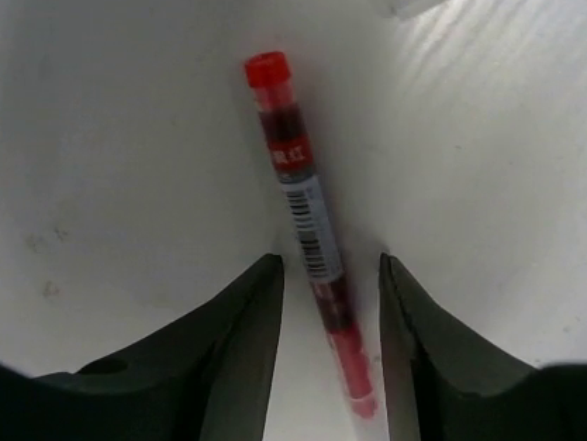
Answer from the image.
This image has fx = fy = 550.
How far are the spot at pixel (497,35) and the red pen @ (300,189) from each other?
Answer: About 5.7 centimetres.
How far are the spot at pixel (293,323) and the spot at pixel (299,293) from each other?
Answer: About 1.1 centimetres.
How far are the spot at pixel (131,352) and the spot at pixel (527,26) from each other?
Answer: About 10.2 centimetres.
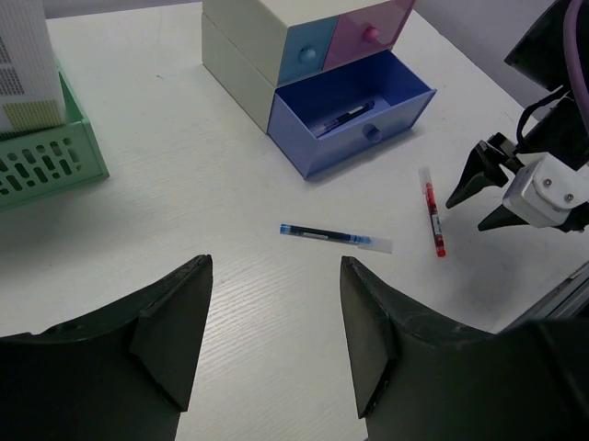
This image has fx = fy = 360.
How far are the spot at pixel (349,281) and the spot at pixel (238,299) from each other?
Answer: About 27.6 centimetres.
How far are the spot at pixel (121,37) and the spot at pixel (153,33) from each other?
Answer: About 5.0 centimetres.
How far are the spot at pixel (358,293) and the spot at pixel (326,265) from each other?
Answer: About 31.9 centimetres.
